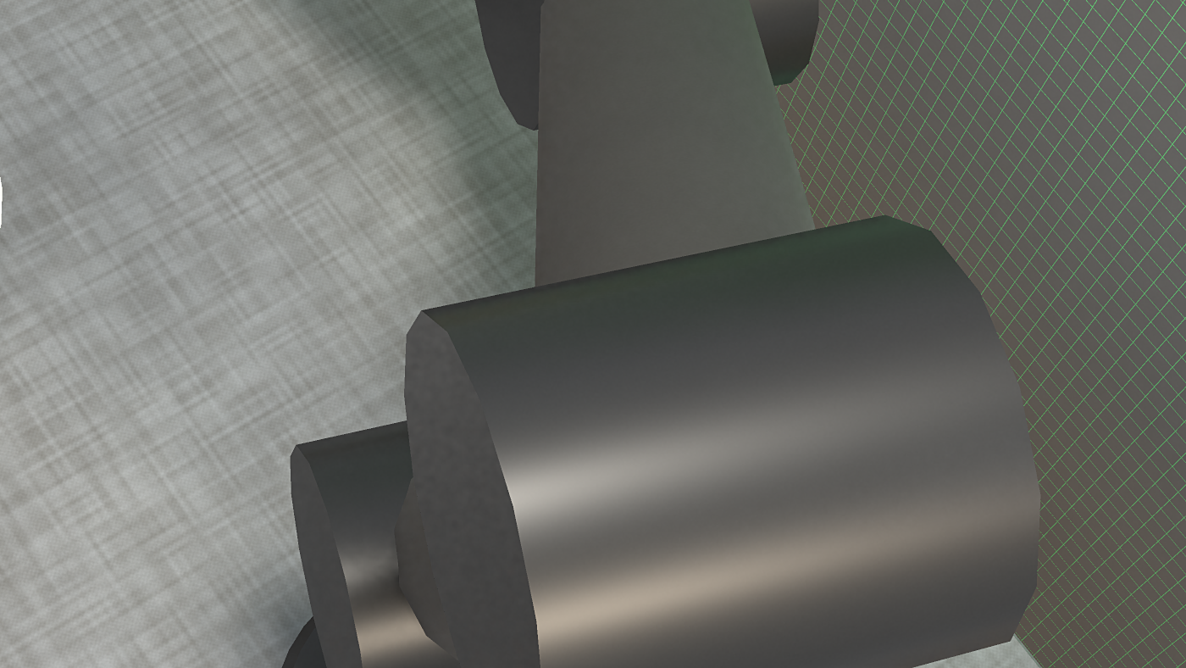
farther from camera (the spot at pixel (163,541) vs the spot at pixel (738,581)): spot at pixel (163,541)
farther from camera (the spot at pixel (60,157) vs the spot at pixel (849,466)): spot at pixel (60,157)
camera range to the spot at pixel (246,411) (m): 0.785
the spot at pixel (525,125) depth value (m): 0.685
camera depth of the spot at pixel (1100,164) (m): 0.736
